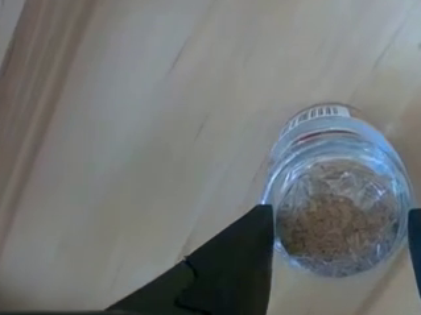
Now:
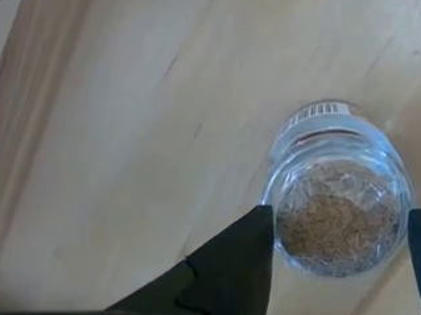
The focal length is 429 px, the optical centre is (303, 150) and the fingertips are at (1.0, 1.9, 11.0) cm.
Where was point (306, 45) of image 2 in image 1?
[310, 39]
